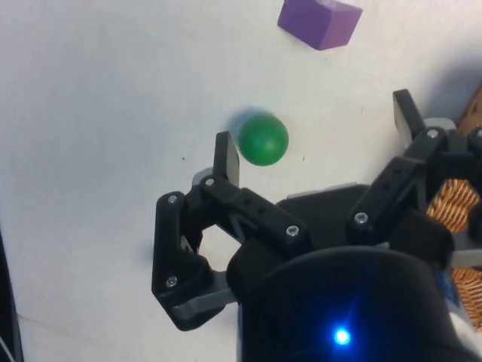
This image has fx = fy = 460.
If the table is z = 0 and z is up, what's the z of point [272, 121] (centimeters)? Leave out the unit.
2.3
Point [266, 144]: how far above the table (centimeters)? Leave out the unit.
4.0
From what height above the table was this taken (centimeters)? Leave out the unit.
35.4
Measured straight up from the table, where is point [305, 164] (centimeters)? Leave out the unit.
0.0
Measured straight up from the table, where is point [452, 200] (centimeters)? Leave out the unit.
1.5
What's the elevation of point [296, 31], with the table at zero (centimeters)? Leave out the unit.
1.5
